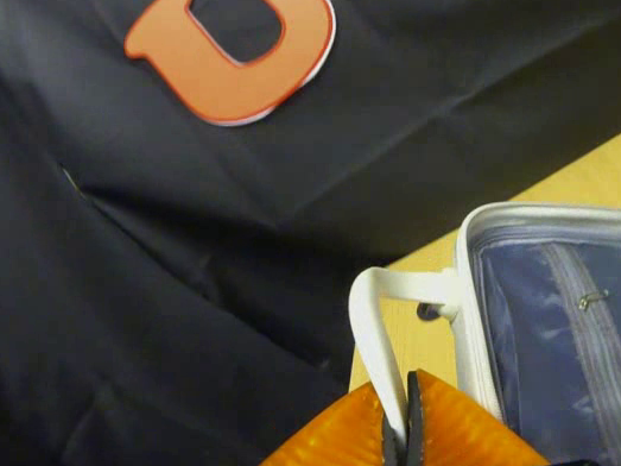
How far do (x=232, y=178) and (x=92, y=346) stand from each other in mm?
379

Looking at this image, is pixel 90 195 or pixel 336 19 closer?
pixel 336 19

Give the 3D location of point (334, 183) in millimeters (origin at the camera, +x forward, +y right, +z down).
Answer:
(532, 32, -79)

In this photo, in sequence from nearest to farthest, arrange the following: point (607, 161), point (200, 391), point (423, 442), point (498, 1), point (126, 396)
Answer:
point (423, 442), point (498, 1), point (607, 161), point (126, 396), point (200, 391)

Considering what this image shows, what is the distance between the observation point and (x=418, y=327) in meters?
0.47

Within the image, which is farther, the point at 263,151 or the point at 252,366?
the point at 252,366

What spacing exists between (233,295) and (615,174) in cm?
64.9

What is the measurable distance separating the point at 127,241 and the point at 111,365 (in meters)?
0.24

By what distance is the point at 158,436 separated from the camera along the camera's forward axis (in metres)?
0.51

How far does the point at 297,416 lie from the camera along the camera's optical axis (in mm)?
665

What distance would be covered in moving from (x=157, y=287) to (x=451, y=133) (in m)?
0.54

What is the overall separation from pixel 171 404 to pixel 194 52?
1.992 ft

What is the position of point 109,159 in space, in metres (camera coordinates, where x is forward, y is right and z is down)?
(0.567, -0.345, -0.129)

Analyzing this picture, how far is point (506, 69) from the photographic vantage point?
0.38 meters

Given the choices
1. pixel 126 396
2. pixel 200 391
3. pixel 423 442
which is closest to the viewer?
pixel 423 442

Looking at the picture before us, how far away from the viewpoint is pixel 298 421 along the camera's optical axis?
2.177ft

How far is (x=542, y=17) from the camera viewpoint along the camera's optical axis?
327 mm

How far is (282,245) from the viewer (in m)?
0.62

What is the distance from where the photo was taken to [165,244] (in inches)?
24.97

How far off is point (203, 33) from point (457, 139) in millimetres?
388

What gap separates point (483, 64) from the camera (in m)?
0.39

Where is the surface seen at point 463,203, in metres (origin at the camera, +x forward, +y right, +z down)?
(0.512, 0.218, -0.047)
